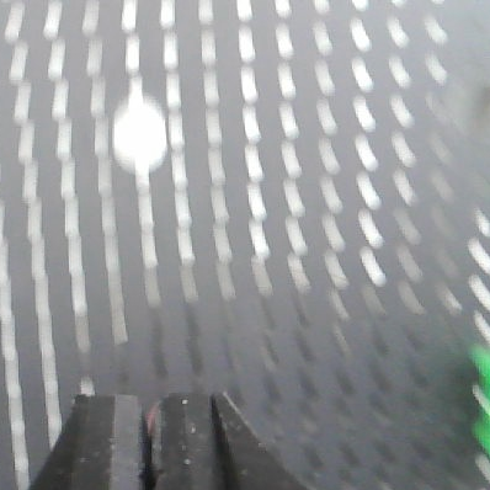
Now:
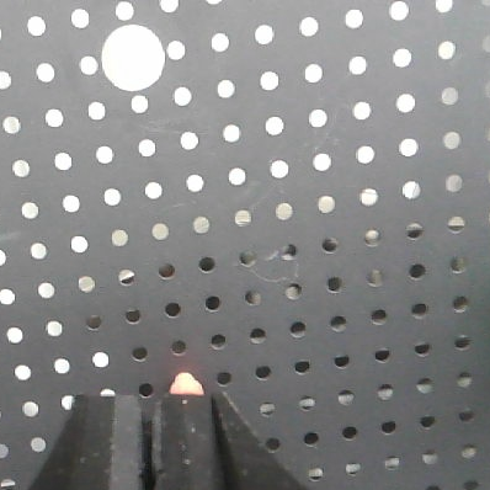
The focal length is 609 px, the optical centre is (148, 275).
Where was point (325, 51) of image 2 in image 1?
[301, 147]
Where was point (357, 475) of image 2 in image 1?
out of view
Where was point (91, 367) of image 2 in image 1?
hidden
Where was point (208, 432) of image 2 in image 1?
on the gripper
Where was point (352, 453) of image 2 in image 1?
out of view
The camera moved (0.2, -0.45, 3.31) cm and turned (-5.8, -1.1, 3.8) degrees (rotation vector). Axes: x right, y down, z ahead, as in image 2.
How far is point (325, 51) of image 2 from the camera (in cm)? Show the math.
In image 1: (301, 147)
Lens distortion: small
Corrected for the turn = (301, 147) rotated by (5.8, 1.1, -3.8) degrees = (307, 69)
Disparity in x = 307 - 325 = -18 px
Pixels from centre = 307 - 148 = 159 px
Depth = (focal length · move right - pixels from centre · move ahead) / disparity = (609 · 0.2 - 159 · 3.31) / (-18) = (121.8 - 526.29) / (-18) = -404.49 / (-18) = 22.5 cm
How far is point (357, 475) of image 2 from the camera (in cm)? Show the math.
In image 1: out of view, so can't triangulate
Estimated depth ≈ 24.8 cm
